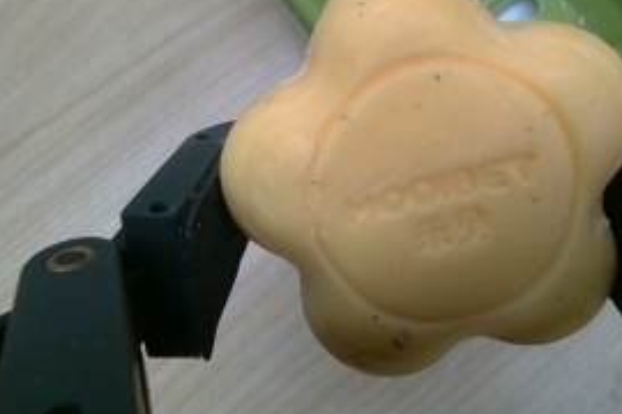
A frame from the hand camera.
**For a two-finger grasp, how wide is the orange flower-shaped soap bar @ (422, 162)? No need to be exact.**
~60 millimeters

